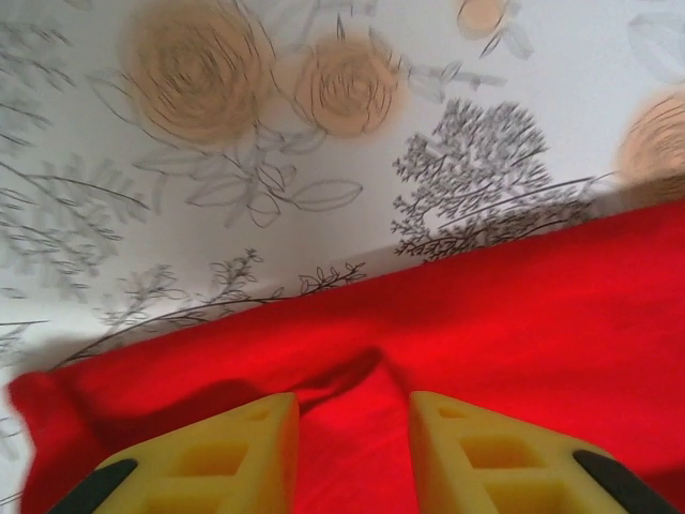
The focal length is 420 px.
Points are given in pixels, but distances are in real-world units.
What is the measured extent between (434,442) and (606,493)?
0.081 ft

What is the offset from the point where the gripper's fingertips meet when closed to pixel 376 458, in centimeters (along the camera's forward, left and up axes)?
(3.0, -0.7, -2.5)

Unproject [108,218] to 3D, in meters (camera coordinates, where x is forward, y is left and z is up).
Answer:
(0.119, 0.069, 0.011)

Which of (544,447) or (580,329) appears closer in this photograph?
(544,447)

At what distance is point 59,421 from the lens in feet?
0.362

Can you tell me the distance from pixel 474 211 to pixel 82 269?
118 mm

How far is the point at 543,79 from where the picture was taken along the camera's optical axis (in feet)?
0.398

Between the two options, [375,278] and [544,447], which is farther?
[375,278]

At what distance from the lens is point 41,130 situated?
113mm

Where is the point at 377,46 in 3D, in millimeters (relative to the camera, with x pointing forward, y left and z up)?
(116, -9, 59)

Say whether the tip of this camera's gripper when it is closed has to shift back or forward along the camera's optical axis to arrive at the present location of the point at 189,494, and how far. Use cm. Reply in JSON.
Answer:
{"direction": "back", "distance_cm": 3.6}

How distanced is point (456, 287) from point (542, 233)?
35mm

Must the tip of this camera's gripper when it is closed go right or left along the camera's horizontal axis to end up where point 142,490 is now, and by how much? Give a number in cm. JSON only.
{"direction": "left", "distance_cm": 3.0}

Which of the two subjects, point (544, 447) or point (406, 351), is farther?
point (406, 351)

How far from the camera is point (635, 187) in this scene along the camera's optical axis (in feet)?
0.427

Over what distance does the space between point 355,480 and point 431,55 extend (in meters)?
0.125

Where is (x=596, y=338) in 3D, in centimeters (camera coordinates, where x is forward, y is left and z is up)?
(12.7, -7.7, -2.5)

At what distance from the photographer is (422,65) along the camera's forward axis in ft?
0.386

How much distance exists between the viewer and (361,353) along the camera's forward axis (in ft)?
0.392

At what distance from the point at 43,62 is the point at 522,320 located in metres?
0.151

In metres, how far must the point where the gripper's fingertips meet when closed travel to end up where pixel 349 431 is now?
0.032

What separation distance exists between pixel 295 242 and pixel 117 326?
2.37 inches

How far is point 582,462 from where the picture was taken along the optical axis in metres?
0.061

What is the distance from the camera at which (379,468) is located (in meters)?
0.124

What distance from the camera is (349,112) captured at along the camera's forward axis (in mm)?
119
